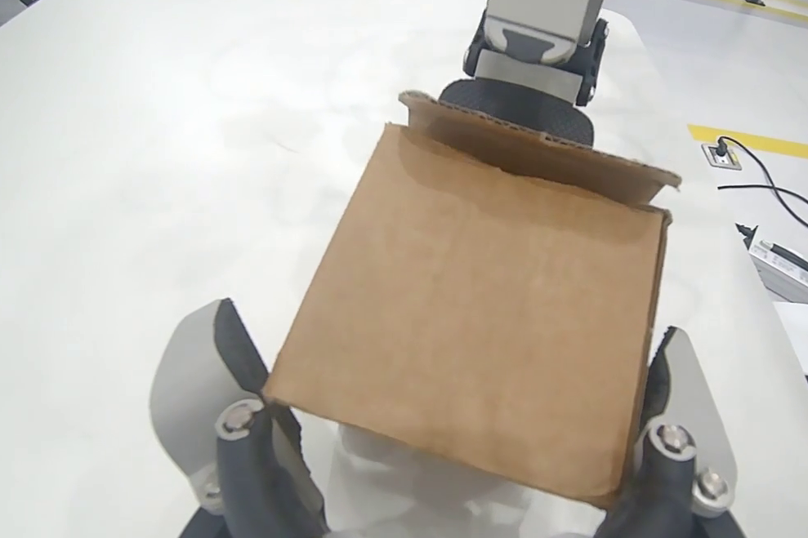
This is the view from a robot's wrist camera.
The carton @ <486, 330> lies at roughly 3.7 inches from the camera.
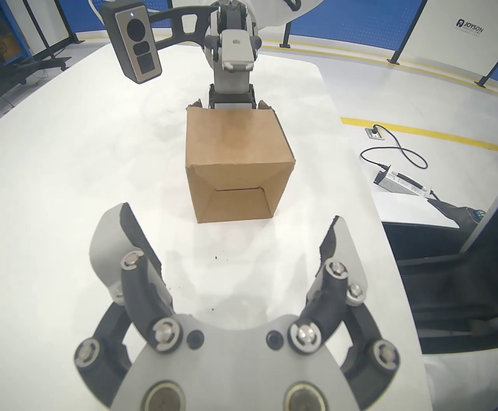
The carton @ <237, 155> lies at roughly 5.4 inches from the camera.
